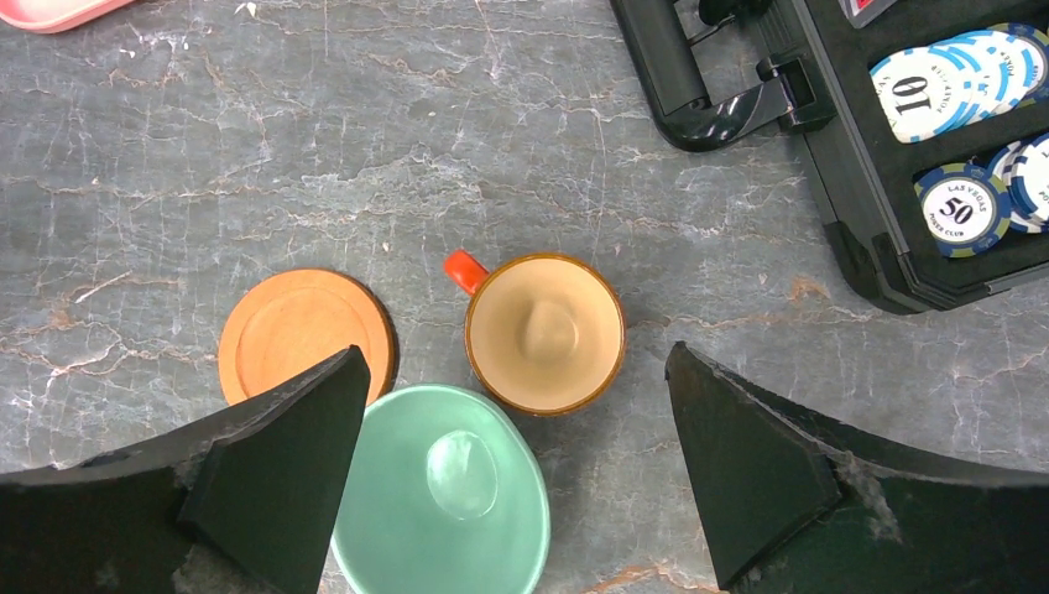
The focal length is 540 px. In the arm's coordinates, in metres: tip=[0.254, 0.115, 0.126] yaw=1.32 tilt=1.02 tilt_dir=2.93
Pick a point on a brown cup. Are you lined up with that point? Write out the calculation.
Brown cup: at (544, 312)
Going straight down, the gripper lands at: (527, 362)
Gap right in the image ≈ 0.006 m
Gap up in the image ≈ 0.020 m
Image right, in the arm's axes = (cos(yaw), sin(yaw)) = (cos(1.32), sin(1.32)) = (0.248, 0.969)
Image up, in the arm's axes = (-sin(yaw), cos(yaw)) = (-0.969, 0.248)
Move = gap right * image right + gap up * image up = 0.006 * (0.248, 0.969) + 0.020 * (-0.969, 0.248) = (-0.018, 0.011) m
New position = tip + move = (0.254, 0.115) + (-0.018, 0.011) = (0.236, 0.126) m
Length of the move = sqrt((-0.018)^2 + 0.011^2) = 0.021 m
Lined up (within 0.02 m)? 0.021 >= 0.02, so no
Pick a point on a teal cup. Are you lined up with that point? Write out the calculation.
Teal cup: at (442, 522)
Going straight down, the gripper lands at: (527, 362)
Gap right in the image ≈ -0.043 m
Gap up in the image ≈ -0.076 m
Image right, in the arm's axes = (cos(yaw), sin(yaw)) = (cos(1.32), sin(1.32)) = (0.248, 0.969)
Image up, in the arm's axes = (-sin(yaw), cos(yaw)) = (-0.969, 0.248)
Move = gap right * image right + gap up * image up = -0.043 * (0.248, 0.969) + (-0.076) * (-0.969, 0.248) = (0.063, -0.061) m
New position = tip + move = (0.254, 0.115) + (0.063, -0.061) = (0.317, 0.054) m
Length of the move = sqrt(0.063^2 + (-0.061)^2) = 0.088 m
Lined up (within 0.02 m)? 0.088 >= 0.02, so no
